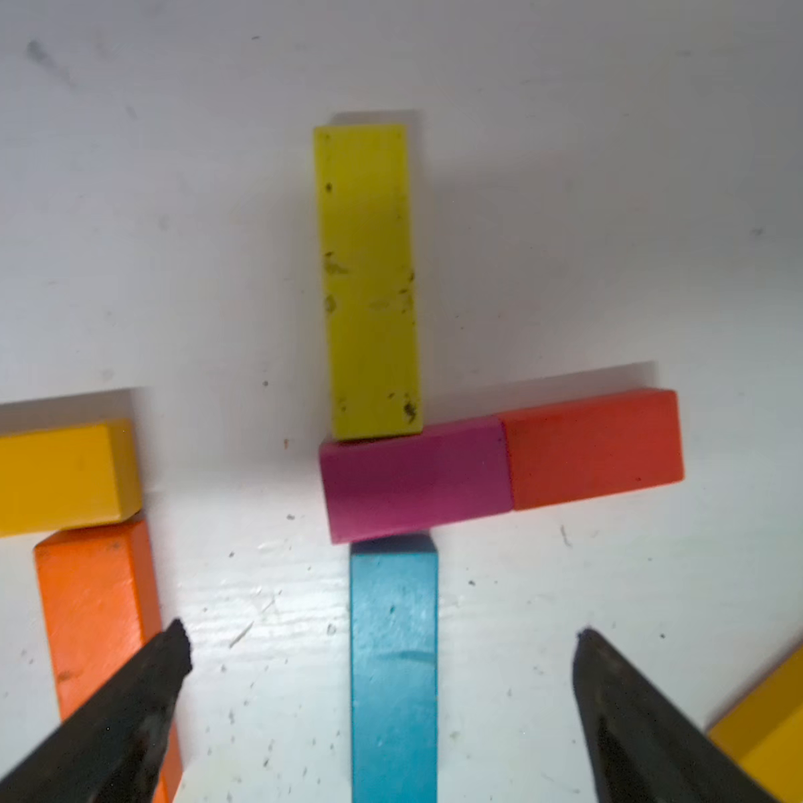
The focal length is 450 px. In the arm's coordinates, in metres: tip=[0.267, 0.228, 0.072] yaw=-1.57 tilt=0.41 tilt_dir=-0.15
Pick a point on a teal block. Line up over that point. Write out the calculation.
Teal block: pixel (394, 729)
Going straight down, the gripper lands at: (359, 559)
Gap right in the image ~ 0.012 m
Gap up in the image ~ -0.054 m
Image right, in the arm's axes = (cos(yaw), sin(yaw)) = (cos(-1.57), sin(-1.57)) = (0.001, -1.000)
Image up, in the arm's axes = (-sin(yaw), cos(yaw)) = (1.000, 0.001)
Move = gap right * image right + gap up * image up = 0.012 * (0.001, -1.000) + (-0.054) * (1.000, 0.001) = (-0.054, -0.012) m
New position = tip + move = (0.267, 0.228) + (-0.054, -0.012) = (0.213, 0.216) m
Length of the move = sqrt((-0.054)**2 + (-0.012)**2) = 0.055 m
Lined up before moving (within 0.02 m)? 0.055 >= 0.02, so no
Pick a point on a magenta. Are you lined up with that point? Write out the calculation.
Magenta: pixel (415, 484)
Going straight down, the gripper lands at: (359, 559)
Gap right in the image ~ 0.017 m
Gap up in the image ~ 0.022 m
Image right, in the arm's axes = (cos(yaw), sin(yaw)) = (cos(-1.57), sin(-1.57)) = (0.001, -1.000)
Image up, in the arm's axes = (-sin(yaw), cos(yaw)) = (1.000, 0.001)
Move = gap right * image right + gap up * image up = 0.017 * (0.001, -1.000) + 0.022 * (1.000, 0.001) = (0.022, -0.017) m
New position = tip + move = (0.267, 0.228) + (0.022, -0.017) = (0.289, 0.211) m
Length of the move = sqrt(0.022**2 + (-0.017)**2) = 0.028 m
Lined up (within 0.02 m)? 0.028 >= 0.02, so no
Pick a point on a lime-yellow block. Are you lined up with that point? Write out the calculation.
Lime-yellow block: pixel (371, 279)
Going straight down, the gripper lands at: (359, 559)
Gap right in the image ~ 0.003 m
Gap up in the image ~ 0.082 m
Image right, in the arm's axes = (cos(yaw), sin(yaw)) = (cos(-1.57), sin(-1.57)) = (0.001, -1.000)
Image up, in the arm's axes = (-sin(yaw), cos(yaw)) = (1.000, 0.001)
Move = gap right * image right + gap up * image up = 0.003 * (0.001, -1.000) + 0.082 * (1.000, 0.001) = (0.082, -0.003) m
New position = tip + move = (0.267, 0.228) + (0.082, -0.003) = (0.349, 0.225) m
Length of the move = sqrt(0.082**2 + (-0.003)**2) = 0.082 m
Lined up (within 0.02 m)? 0.082 >= 0.02, so no
